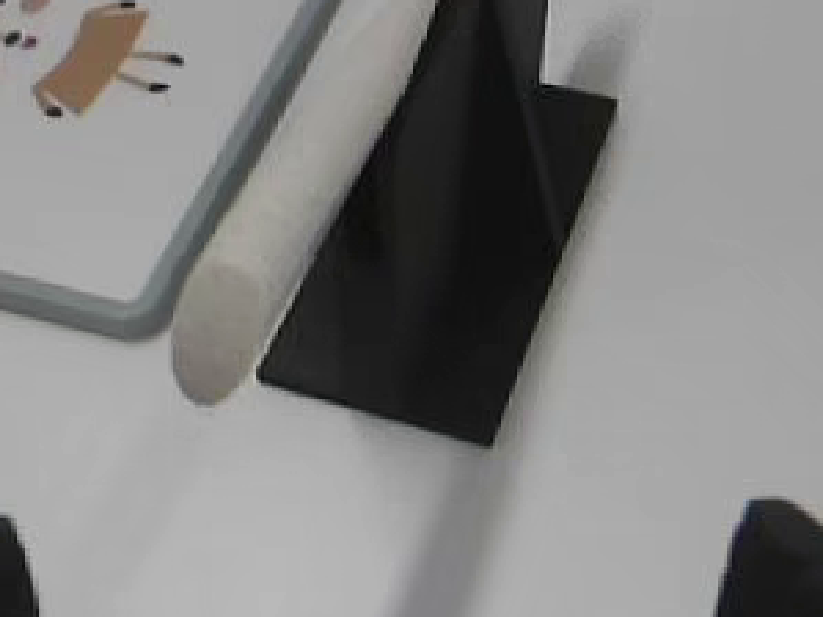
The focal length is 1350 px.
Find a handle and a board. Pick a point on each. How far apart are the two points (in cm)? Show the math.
Handle: pixel (260, 252), depth ~ 27.1 cm
Board: pixel (119, 28), depth ~ 51.4 cm
Offset across the image ~ 12.7 cm
Depth offset = 51.4 - 27.1 = 24.3 cm
Total distance = sqrt(offset across the image**2 + depth offset**2) = sqrt(12.7**2 + 24.3**2) = 27.4 cm
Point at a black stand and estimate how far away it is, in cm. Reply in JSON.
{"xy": [419, 307], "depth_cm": 39.7}
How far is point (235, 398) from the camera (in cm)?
42.3
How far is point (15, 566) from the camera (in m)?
0.111
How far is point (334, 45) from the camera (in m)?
0.517
